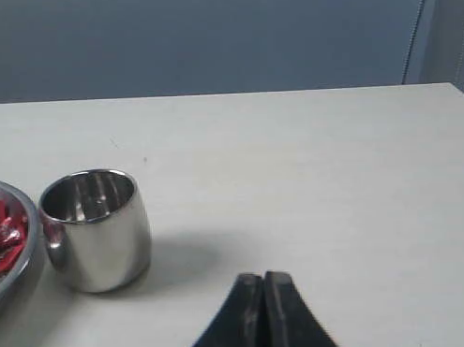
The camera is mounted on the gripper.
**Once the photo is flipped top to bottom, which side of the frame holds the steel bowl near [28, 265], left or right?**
Left

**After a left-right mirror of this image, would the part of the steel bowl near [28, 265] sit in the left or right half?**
Right

